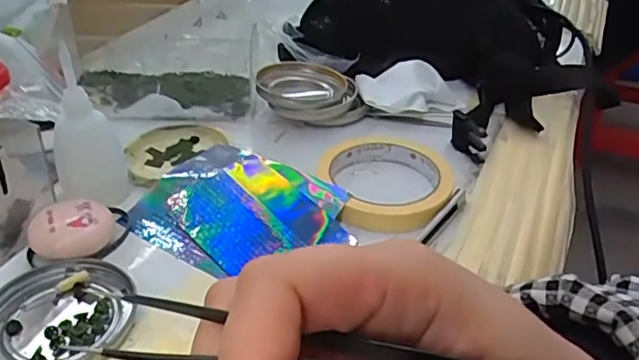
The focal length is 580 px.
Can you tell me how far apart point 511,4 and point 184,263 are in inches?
15.53

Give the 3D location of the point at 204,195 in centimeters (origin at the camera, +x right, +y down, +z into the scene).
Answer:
(-7.9, 1.0, 39.7)

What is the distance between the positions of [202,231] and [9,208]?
116 mm

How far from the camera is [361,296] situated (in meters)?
0.14

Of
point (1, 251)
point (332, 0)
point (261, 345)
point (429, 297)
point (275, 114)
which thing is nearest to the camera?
point (261, 345)

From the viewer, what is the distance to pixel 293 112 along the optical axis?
489 millimetres

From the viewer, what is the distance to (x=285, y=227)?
370 millimetres

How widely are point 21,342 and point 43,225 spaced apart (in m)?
0.07

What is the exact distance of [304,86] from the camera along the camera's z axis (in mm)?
525

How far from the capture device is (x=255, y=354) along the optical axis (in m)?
0.12

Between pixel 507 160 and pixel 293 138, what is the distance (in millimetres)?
178

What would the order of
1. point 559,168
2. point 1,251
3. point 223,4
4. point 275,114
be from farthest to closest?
1. point 223,4
2. point 275,114
3. point 559,168
4. point 1,251

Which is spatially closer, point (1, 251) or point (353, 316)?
point (353, 316)

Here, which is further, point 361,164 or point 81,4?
point 81,4

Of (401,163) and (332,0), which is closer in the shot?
(401,163)

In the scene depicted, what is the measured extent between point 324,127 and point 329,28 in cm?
20.0

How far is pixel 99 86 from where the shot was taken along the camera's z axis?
0.54m

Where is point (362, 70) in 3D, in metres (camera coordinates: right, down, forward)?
(0.041, -0.103, 0.544)

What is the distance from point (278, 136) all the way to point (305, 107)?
4.1cm

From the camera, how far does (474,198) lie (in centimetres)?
41.0

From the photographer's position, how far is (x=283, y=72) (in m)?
0.54

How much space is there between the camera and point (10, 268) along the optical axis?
0.34m

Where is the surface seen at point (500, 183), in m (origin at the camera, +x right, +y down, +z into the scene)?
(0.132, 0.003, 0.422)
